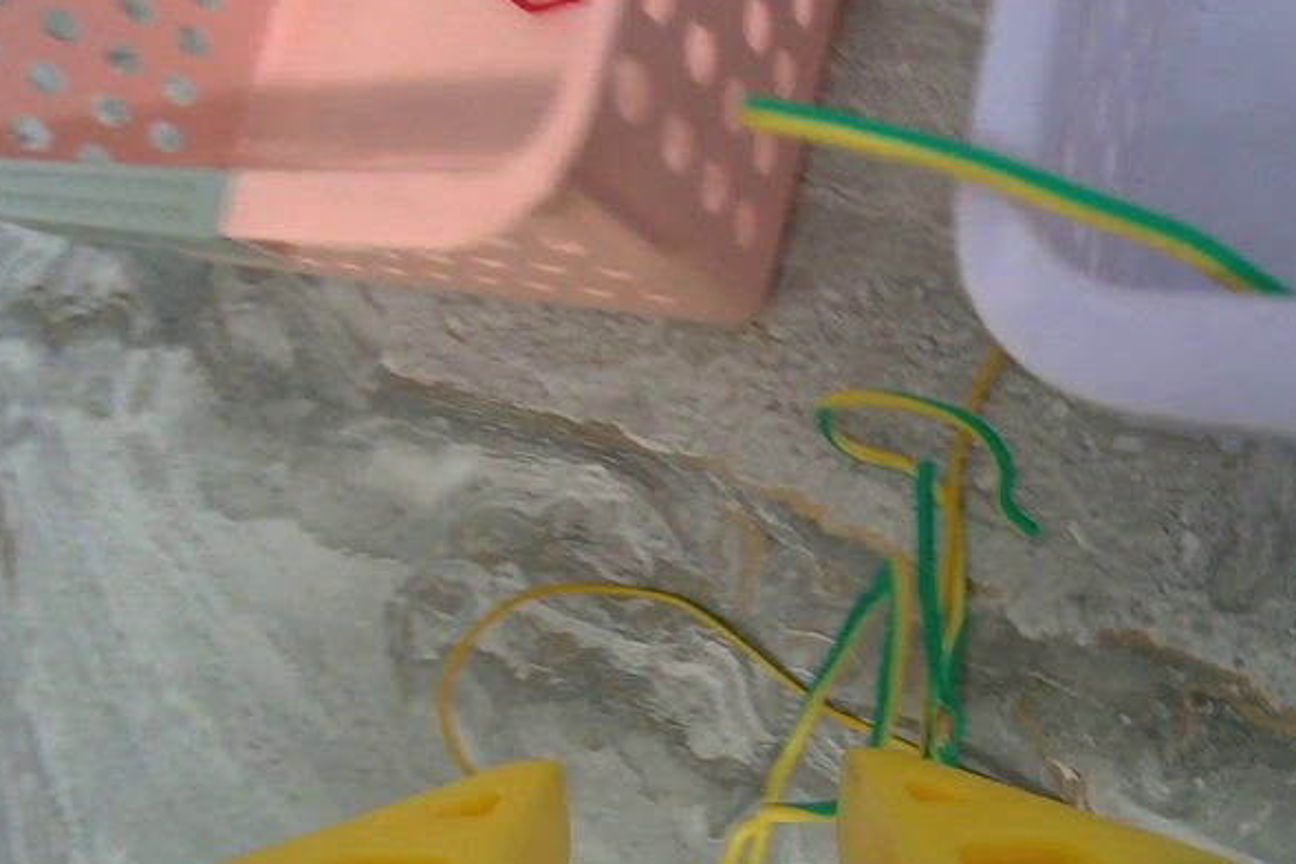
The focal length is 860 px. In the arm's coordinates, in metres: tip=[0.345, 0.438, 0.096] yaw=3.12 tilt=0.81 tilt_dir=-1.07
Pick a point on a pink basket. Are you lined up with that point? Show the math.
Pink basket: at (325, 106)
Spot straight below the gripper: (888, 745)
Error right in the image ≈ -0.150 m
Error up in the image ≈ 0.178 m
Image right, in the arm's axes = (cos(yaw), sin(yaw)) = (cos(3.12), sin(3.12)) = (-1.000, 0.022)
Image up, in the arm's axes = (-sin(yaw), cos(yaw)) = (-0.022, -1.000)
Move = error right * image right + error up * image up = -0.150 * (-1.000, 0.022) + 0.178 * (-0.022, -1.000) = (0.146, -0.181) m
New position = tip + move = (0.345, 0.438) + (0.146, -0.181) = (0.491, 0.257) m
Distance to move = sqrt(0.146^2 + (-0.181)^2) = 0.233 m
Lined up (within 0.02 m)? 0.233 >= 0.02, so no
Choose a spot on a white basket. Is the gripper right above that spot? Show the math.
White basket: at (1202, 78)
Spot straight below the gripper: (888, 745)
Error right in the image ≈ 0.066 m
Error up in the image ≈ 0.110 m
Image right, in the arm's axes = (cos(yaw), sin(yaw)) = (cos(3.12), sin(3.12)) = (-1.000, 0.022)
Image up, in the arm's axes = (-sin(yaw), cos(yaw)) = (-0.022, -1.000)
Move = error right * image right + error up * image up = 0.066 * (-1.000, 0.022) + 0.110 * (-0.022, -1.000) = (-0.068, -0.109) m
New position = tip + move = (0.345, 0.438) + (-0.068, -0.109) = (0.277, 0.329) m
Distance to move = sqrt((-0.068)^2 + (-0.109)^2) = 0.128 m
Lined up (within 0.02 m)? 0.128 >= 0.02, so no
